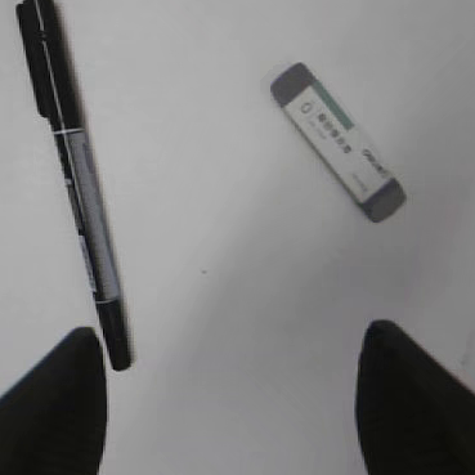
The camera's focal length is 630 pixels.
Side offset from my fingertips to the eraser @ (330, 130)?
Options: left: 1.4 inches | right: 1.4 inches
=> right: 1.4 inches
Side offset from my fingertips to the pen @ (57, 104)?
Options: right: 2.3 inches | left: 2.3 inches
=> left: 2.3 inches
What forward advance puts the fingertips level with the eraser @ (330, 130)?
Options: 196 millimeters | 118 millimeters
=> 118 millimeters
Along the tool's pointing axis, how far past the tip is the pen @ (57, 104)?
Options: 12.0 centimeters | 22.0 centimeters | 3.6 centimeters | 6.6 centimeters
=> 12.0 centimeters
